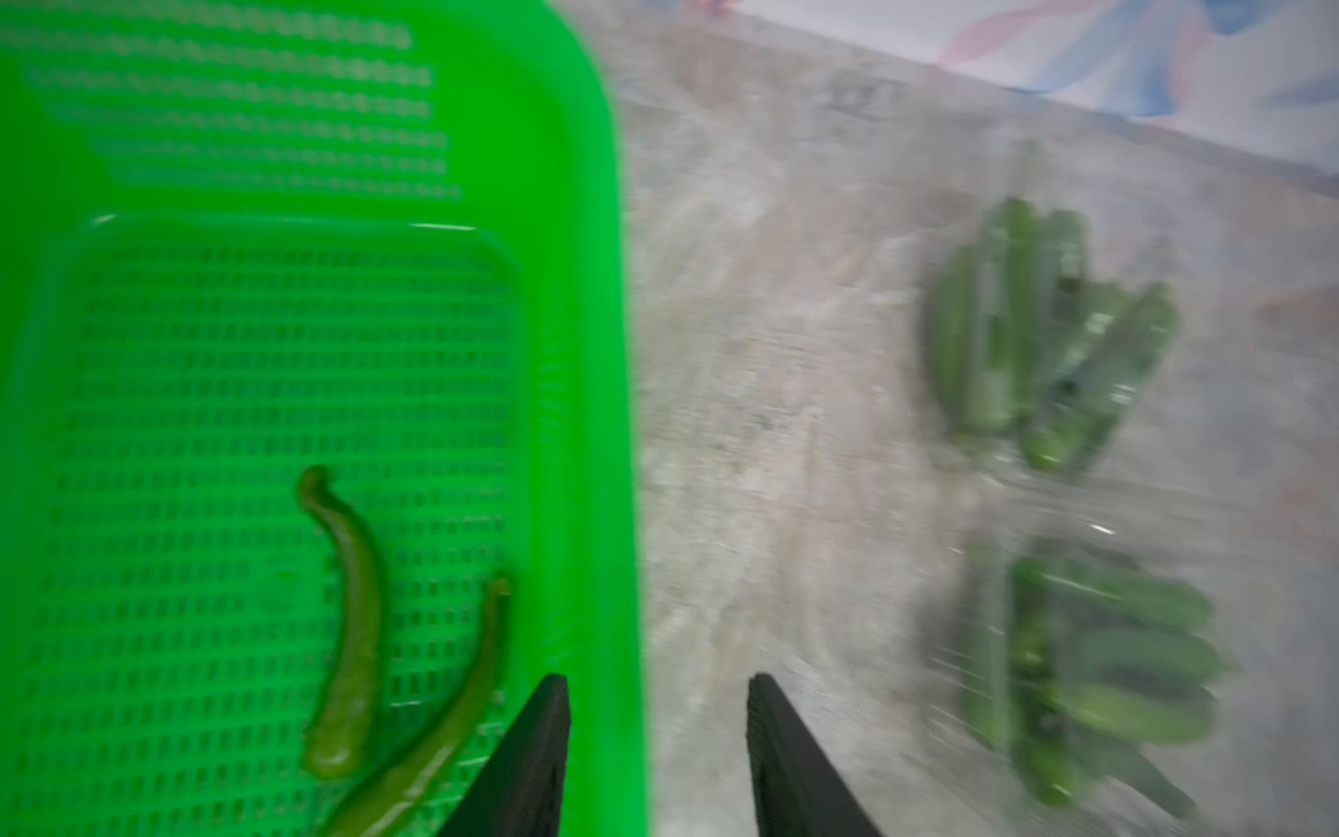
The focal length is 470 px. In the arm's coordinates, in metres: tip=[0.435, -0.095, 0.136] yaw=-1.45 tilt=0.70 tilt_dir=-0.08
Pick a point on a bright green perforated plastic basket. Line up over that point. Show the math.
Bright green perforated plastic basket: at (579, 289)
Where the gripper would land: (643, 660)
Offset right in the image ~ -0.018 m
Offset up in the image ~ 0.097 m
Image right, in the arm's axes = (cos(yaw), sin(yaw)) = (cos(-1.45), sin(-1.45)) = (0.121, -0.993)
Image up, in the arm's axes = (-sin(yaw), cos(yaw)) = (0.993, 0.121)
Move = offset right * image right + offset up * image up = -0.018 * (0.121, -0.993) + 0.097 * (0.993, 0.121) = (0.094, 0.030) m
Goal = tip + move = (0.435, -0.095) + (0.094, 0.030) = (0.529, -0.065) m
Length of the move = sqrt(0.094**2 + 0.030**2) = 0.099 m
Lined up to begin with (within 0.02 m)? 0.099 >= 0.02, so no
